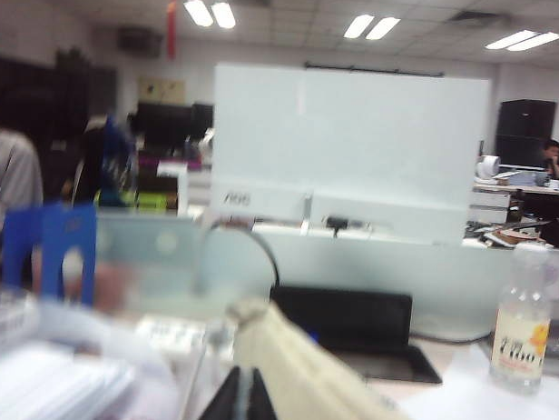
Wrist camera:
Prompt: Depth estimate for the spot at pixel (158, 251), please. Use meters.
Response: That's 0.684 m.

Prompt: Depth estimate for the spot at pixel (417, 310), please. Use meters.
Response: That's 0.707 m.

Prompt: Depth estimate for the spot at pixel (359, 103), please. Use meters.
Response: That's 0.811 m.

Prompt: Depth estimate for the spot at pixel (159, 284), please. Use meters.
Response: That's 0.696 m.

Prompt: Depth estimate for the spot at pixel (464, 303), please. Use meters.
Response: That's 0.703 m.

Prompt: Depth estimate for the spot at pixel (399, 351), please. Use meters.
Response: That's 0.647 m.

